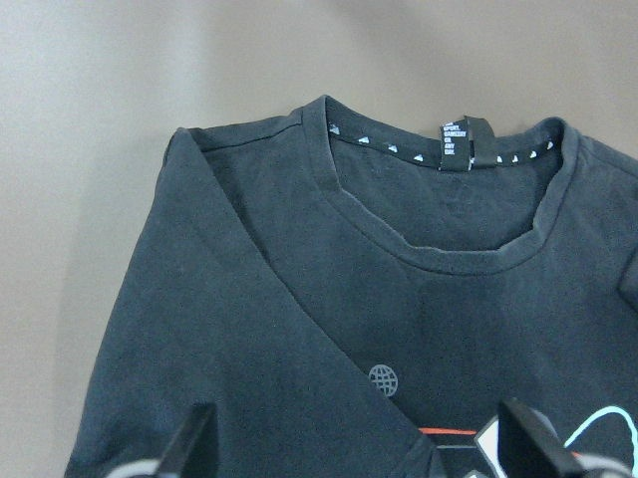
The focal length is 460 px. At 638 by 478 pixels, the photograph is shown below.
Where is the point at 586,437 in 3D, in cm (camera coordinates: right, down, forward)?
(15.3, 11.2, 26.4)

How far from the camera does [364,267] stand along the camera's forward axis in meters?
0.270

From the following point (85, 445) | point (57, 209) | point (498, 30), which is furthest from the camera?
point (498, 30)

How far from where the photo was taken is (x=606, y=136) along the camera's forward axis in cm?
37.4

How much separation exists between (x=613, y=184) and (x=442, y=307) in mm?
181

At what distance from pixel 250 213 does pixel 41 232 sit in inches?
4.25

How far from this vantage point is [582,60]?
1.323ft

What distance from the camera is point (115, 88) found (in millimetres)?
285

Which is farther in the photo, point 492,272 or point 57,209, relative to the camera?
point 492,272

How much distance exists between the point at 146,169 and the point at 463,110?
22.9 cm

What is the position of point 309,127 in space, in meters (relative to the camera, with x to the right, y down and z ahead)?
(-0.006, -0.070, 0.286)

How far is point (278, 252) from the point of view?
0.854ft

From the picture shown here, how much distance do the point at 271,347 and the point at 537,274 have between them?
0.178 m

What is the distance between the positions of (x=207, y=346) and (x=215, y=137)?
123 millimetres

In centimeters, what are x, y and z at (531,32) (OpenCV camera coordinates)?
(18.3, -18.1, 39.9)

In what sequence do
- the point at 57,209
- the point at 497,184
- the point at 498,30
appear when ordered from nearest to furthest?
the point at 57,209 < the point at 497,184 < the point at 498,30

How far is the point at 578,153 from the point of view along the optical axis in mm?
335

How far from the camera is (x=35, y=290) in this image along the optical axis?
22.6cm

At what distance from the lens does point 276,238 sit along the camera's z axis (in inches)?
10.36

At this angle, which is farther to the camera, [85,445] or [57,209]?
[57,209]

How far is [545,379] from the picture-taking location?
27.1 centimetres

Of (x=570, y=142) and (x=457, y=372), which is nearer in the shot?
(x=457, y=372)

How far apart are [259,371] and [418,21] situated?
30.0 cm
